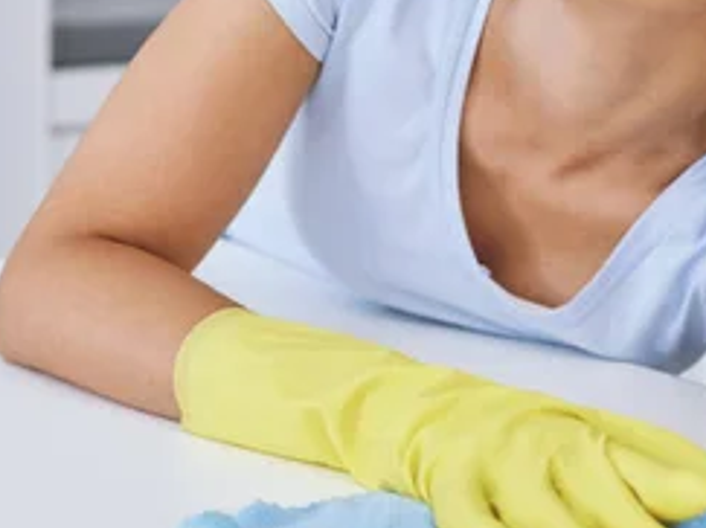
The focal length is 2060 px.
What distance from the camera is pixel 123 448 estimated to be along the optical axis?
3.84 ft

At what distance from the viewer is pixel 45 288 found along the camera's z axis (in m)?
1.31

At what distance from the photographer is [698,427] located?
1.24 meters

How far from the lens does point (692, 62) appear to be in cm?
142

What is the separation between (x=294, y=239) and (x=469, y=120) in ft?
0.67

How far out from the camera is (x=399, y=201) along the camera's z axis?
1.49 m

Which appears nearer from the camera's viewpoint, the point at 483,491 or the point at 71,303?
the point at 483,491

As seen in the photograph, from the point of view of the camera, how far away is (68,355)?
4.17 ft

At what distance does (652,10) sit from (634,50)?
6 centimetres

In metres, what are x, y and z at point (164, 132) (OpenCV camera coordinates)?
(-0.13, -0.09, 1.43)

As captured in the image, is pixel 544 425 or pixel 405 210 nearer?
pixel 544 425

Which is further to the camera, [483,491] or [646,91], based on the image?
[646,91]

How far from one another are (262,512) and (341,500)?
0.17 ft

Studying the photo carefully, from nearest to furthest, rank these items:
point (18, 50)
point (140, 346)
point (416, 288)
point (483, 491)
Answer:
1. point (483, 491)
2. point (140, 346)
3. point (416, 288)
4. point (18, 50)

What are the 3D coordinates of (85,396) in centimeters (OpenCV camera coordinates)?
(-16, 8, 126)

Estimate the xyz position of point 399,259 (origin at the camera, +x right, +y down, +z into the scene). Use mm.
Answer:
(33, -3, 1482)

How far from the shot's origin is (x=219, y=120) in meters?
1.43

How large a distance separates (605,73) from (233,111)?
0.86 feet

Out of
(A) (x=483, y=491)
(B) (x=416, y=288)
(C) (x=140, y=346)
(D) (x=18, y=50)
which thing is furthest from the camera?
(D) (x=18, y=50)

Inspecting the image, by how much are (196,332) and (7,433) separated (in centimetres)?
14

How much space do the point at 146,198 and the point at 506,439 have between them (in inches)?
17.5

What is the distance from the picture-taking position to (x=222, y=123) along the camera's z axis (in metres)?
1.43

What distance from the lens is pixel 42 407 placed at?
123cm
